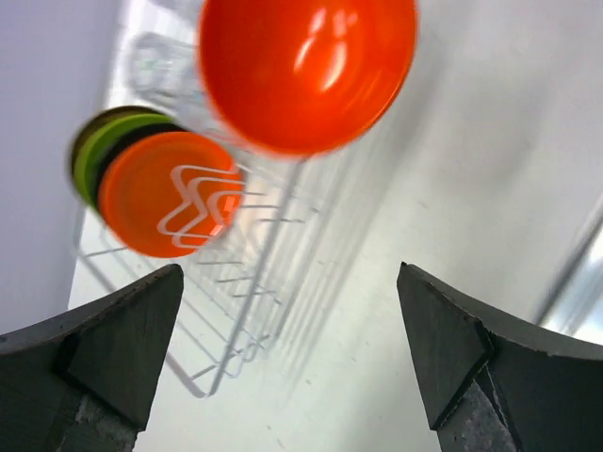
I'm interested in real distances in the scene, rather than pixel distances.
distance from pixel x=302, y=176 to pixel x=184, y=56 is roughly 0.17 meters
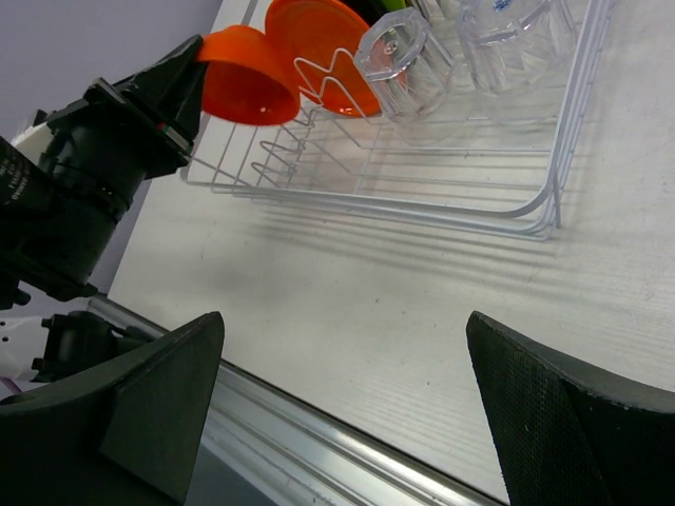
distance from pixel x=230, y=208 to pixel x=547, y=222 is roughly 0.43 meters
